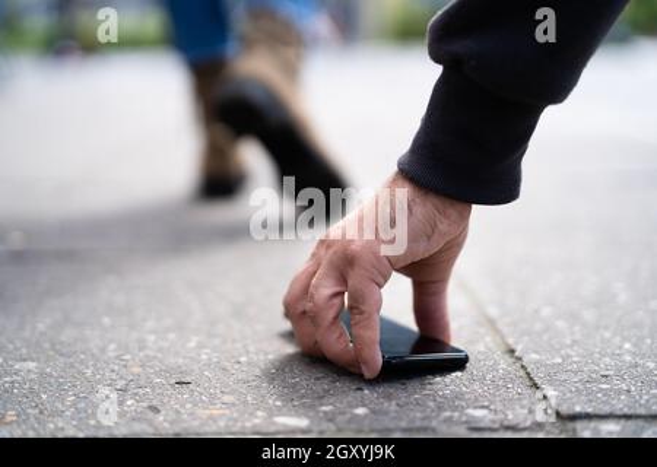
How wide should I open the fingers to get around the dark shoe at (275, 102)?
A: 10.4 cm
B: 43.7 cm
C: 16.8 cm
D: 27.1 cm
A
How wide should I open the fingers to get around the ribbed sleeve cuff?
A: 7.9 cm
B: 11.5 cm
A
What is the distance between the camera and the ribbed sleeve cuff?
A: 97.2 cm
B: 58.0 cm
A
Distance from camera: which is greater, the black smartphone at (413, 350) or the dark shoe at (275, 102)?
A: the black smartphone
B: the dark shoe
B
